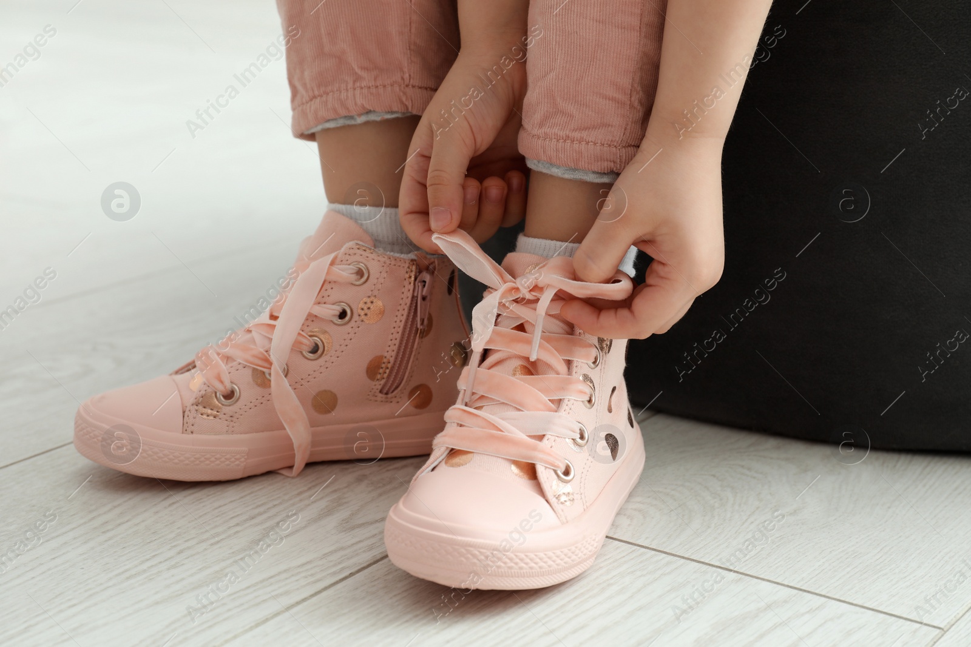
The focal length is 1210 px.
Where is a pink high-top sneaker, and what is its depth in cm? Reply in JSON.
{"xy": [301, 375], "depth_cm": 59.1}
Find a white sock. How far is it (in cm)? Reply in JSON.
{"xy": [565, 250], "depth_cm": 54.5}
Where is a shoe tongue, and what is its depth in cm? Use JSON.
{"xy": [512, 368], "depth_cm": 53.6}
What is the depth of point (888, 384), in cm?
60.7
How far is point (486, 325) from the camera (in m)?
0.54
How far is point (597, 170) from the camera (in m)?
0.52
